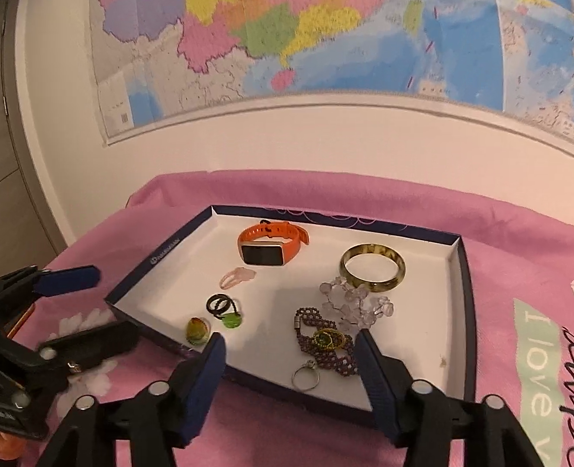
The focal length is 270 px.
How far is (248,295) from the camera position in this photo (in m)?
0.229

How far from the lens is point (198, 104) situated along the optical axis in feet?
1.270

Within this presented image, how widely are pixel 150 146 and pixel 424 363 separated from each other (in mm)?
576

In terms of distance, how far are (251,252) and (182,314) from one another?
88 millimetres

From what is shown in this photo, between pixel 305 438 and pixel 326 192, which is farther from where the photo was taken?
pixel 326 192

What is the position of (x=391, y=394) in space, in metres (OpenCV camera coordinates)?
(0.033, 0.048, 0.066)

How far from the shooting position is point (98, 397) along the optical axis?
14.4 cm

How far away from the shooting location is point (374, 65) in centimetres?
25.8

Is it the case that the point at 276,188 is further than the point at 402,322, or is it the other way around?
the point at 276,188

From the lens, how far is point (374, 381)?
79 millimetres

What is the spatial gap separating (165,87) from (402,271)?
18.59 inches

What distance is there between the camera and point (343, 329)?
0.604 feet

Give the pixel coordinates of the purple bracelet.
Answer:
(324, 344)

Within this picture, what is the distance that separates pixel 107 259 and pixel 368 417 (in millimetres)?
380

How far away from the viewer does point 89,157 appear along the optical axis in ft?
2.020

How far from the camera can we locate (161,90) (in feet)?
1.309

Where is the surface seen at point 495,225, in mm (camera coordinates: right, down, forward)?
(255, -21, 254)

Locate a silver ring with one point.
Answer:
(306,377)
